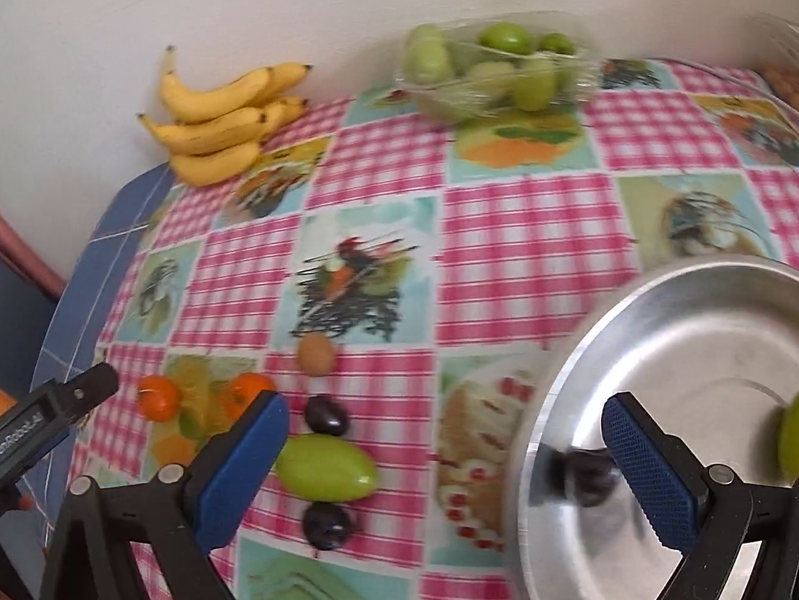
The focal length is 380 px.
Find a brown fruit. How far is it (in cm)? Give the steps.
Pixel: (316, 355)
Opposite edges: (316, 332), (316, 377)
Size in pixels = 377 - 332 = 45 px
Physical size ~ 2.7 cm
Distance from the camera = focal length * physical size / size in pixels = 380 * 2.7 / 45 = 22.8 cm
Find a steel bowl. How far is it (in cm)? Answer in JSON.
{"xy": [682, 304], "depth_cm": 17.4}
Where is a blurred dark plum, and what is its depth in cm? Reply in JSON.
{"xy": [583, 470], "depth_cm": 14.3}
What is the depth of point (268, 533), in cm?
17.2
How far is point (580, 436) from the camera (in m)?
0.17
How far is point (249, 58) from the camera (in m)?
0.37
